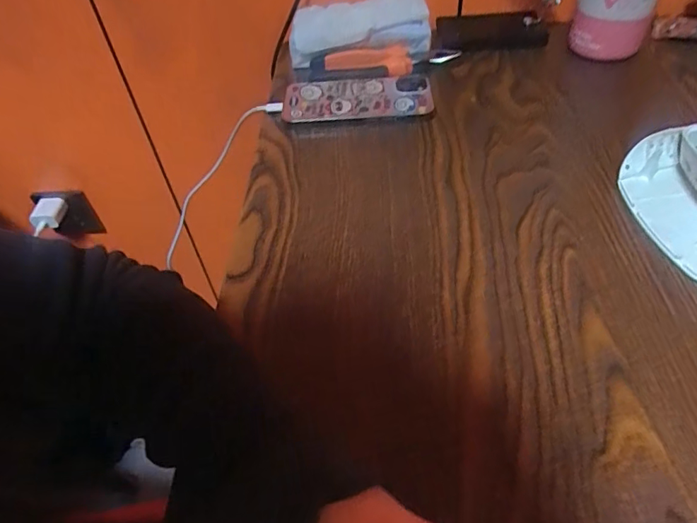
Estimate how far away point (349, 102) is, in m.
0.465
